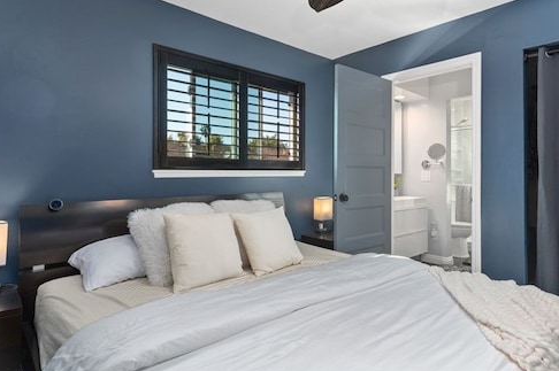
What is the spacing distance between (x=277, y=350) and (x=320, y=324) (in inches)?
9.3

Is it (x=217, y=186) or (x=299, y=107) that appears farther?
(x=299, y=107)

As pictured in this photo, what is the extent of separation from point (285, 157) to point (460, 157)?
100 inches

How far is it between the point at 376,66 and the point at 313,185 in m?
1.47

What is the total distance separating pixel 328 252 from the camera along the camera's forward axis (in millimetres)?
2712

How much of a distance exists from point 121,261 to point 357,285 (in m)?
1.36

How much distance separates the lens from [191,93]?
114 inches

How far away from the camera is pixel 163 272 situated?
6.64 ft

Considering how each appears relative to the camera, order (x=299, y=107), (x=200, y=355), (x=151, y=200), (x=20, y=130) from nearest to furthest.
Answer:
(x=200, y=355)
(x=20, y=130)
(x=151, y=200)
(x=299, y=107)

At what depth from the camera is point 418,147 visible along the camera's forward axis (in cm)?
484

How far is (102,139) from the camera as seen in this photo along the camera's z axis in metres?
2.50

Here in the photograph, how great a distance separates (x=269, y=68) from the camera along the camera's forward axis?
343 cm

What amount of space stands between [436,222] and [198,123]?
3.44 meters

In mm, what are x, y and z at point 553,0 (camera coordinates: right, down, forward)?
(2042, -1378, 2395)

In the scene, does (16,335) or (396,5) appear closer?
(16,335)

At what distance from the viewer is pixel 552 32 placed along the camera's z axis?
7.92 ft

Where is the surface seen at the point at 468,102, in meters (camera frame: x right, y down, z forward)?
(2.54, -1.11, 4.44)

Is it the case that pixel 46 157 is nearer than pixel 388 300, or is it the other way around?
pixel 388 300

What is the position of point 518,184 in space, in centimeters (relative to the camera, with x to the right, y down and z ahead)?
(189, -1, 263)

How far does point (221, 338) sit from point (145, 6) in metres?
2.50

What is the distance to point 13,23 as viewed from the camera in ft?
7.07

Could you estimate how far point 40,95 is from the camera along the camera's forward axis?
2.25m

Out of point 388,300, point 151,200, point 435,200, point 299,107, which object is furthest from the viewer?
point 435,200
